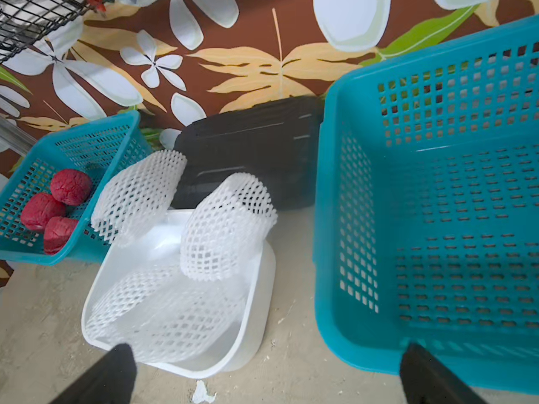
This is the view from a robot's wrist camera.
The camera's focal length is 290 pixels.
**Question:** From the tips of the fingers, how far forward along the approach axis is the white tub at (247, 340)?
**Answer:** 4.9 in.

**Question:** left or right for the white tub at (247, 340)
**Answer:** Left.

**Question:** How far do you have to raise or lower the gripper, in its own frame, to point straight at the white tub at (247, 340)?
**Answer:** Down 5.8 in.

